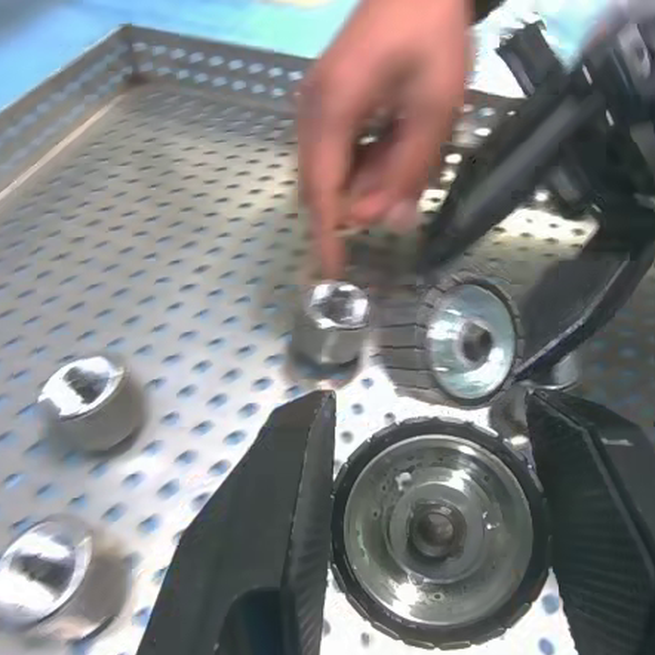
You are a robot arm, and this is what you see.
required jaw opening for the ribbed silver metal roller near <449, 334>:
36 millimeters.
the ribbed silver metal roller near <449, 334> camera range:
144 millimeters.
